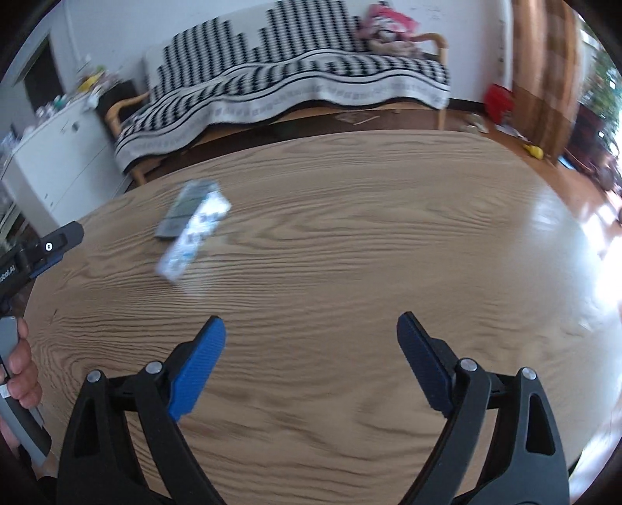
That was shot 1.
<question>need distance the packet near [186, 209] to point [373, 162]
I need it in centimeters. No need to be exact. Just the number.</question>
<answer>25</answer>
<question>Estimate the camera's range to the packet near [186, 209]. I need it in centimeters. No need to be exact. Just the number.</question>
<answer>27</answer>
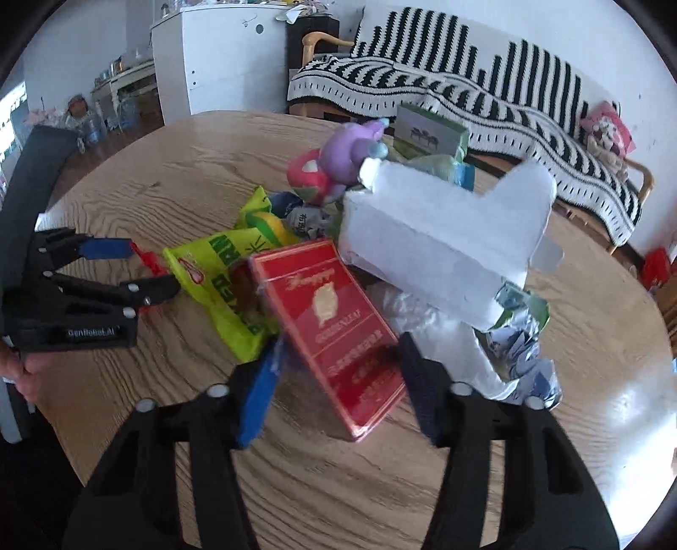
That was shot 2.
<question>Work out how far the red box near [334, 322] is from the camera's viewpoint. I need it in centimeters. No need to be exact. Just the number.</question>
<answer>11</answer>
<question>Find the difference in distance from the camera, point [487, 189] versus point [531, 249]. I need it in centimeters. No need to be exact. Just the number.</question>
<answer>19</answer>
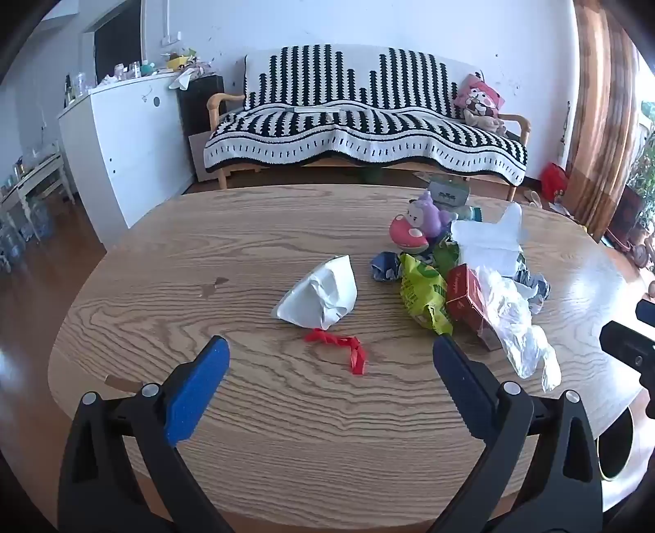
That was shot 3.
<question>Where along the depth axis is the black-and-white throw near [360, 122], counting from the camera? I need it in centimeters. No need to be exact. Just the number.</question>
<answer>97</answer>
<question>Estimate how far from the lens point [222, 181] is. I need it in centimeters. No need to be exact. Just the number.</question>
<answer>120</answer>
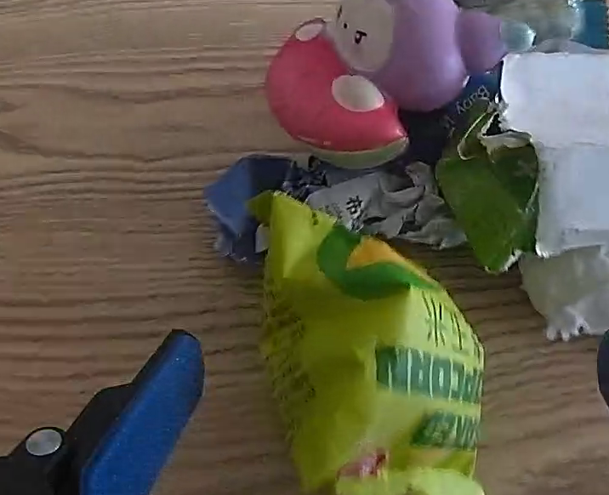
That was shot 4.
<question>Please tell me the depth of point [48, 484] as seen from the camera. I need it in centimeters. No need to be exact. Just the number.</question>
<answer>7</answer>
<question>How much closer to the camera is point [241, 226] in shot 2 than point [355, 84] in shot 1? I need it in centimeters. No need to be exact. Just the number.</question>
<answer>62</answer>
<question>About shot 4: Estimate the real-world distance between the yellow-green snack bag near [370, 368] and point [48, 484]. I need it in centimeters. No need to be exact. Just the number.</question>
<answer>7</answer>
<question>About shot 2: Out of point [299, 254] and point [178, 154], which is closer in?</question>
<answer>point [299, 254]</answer>
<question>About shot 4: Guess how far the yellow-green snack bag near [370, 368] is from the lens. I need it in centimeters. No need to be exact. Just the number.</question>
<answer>11</answer>
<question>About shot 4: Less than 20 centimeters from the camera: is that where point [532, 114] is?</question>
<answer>yes</answer>
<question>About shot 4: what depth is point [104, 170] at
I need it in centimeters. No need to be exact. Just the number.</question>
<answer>21</answer>
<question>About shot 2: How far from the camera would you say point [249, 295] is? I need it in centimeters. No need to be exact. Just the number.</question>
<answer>12</answer>
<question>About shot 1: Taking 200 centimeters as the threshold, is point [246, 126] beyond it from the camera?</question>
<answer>no</answer>
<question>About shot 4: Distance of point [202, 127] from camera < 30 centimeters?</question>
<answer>yes</answer>
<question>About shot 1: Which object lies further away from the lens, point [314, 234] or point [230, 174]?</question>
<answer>point [230, 174]</answer>
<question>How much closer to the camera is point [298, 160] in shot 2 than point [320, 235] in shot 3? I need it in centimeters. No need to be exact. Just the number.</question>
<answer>21</answer>
